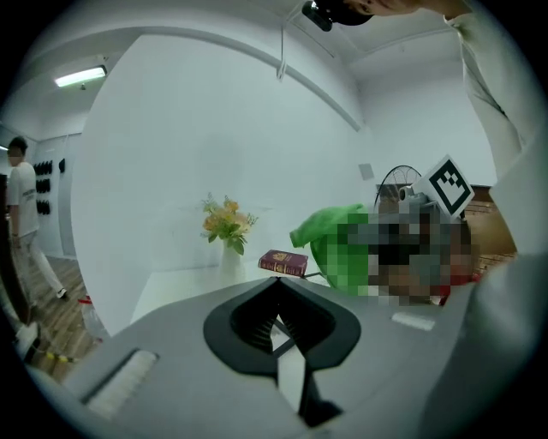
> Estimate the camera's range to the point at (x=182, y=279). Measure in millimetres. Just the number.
422
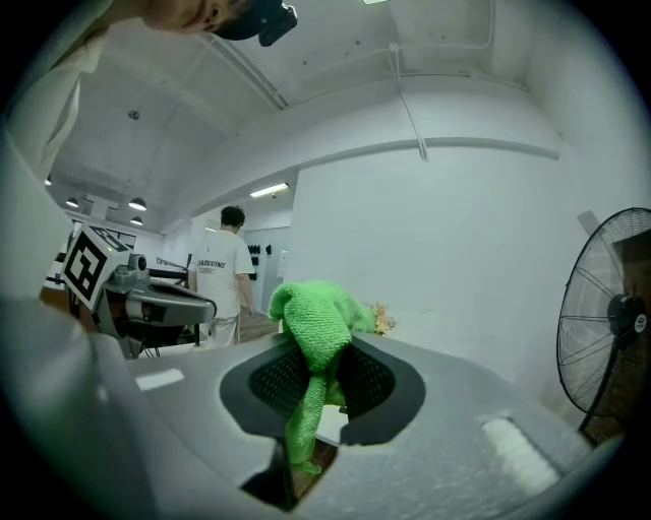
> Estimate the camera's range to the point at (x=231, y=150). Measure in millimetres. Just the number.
2262
